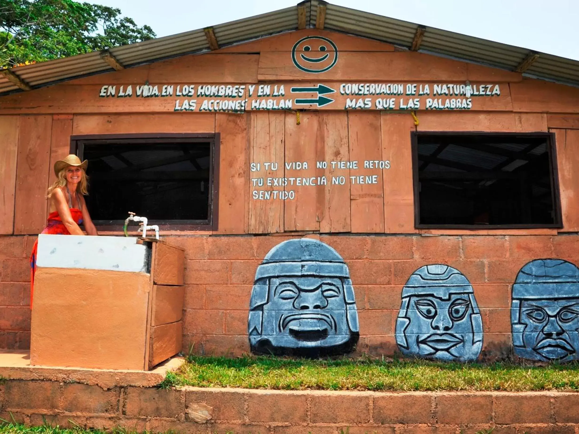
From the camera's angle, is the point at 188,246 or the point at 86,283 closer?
the point at 86,283

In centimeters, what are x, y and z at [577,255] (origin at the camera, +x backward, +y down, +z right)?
(-543, 44, 325)

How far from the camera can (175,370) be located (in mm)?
4675

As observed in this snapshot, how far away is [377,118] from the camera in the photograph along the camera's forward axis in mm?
5732

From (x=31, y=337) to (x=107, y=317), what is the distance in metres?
0.72

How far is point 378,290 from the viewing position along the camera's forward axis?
17.7ft

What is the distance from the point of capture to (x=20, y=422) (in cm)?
440

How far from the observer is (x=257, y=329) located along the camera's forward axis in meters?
5.41

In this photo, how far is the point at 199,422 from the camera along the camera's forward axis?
4316 mm

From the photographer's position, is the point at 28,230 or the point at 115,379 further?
the point at 28,230

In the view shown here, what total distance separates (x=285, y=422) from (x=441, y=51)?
4.42 m

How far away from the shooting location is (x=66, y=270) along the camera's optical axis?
4525 millimetres

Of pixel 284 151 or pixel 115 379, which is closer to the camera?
pixel 115 379

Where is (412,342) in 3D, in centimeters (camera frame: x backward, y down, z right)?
(-532, 137, 135)

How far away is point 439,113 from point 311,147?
1.57 m

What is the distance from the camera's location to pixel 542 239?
5.47m

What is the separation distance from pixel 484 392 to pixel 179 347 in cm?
309

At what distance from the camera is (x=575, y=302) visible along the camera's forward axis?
17.6 feet

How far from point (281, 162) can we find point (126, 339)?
2546 mm

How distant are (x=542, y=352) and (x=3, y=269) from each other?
6088 mm

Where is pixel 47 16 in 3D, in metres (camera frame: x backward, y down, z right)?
(-22.30, -9.04, -10.87)
